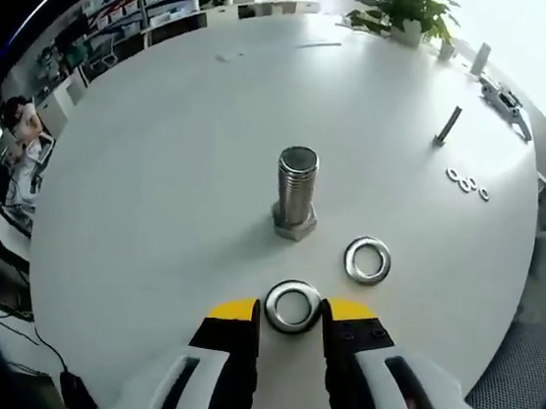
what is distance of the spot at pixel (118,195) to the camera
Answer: roughly 17.2 centimetres
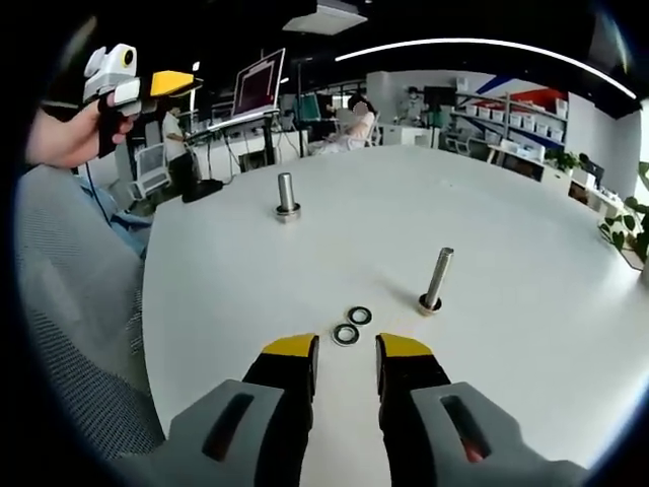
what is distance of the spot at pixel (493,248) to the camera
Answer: roughly 22.0 centimetres
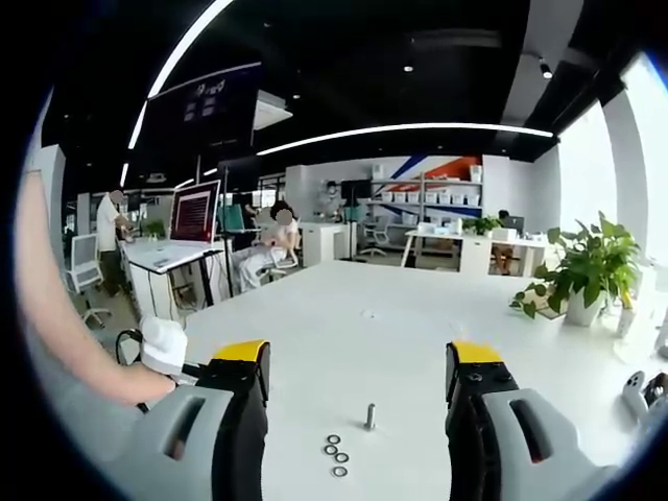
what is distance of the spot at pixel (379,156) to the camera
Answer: roughly 573.9 centimetres
